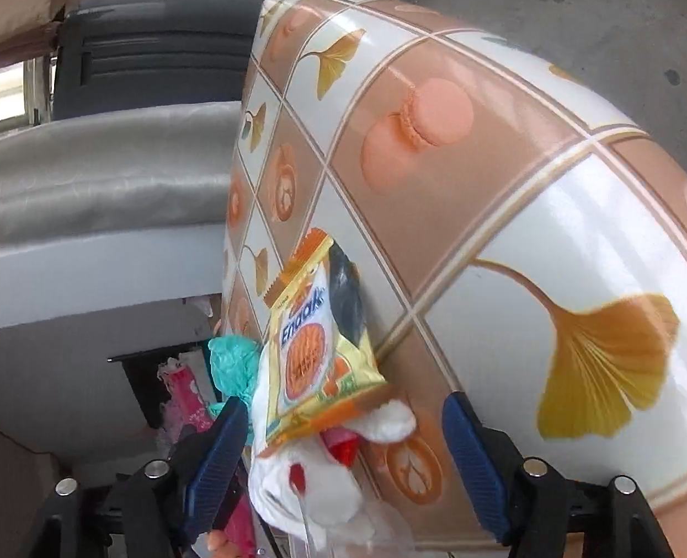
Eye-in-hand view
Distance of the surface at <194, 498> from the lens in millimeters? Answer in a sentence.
The distance from the camera to the surface at <194, 498> is 64 mm.
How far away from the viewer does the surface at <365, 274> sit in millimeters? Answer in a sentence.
The surface at <365, 274> is at a depth of 179 mm.
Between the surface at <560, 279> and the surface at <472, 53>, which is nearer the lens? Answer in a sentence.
Of the two, the surface at <472, 53> and the surface at <560, 279>, the one nearest the camera is the surface at <560, 279>.
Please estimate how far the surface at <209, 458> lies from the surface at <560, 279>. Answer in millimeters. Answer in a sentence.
distance from the surface at <209, 458> to the surface at <560, 279> is roughly 114 mm
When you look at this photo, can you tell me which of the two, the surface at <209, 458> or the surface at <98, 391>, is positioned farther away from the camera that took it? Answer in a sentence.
Comparing the surface at <98, 391> and the surface at <209, 458>, the more distant object is the surface at <98, 391>.
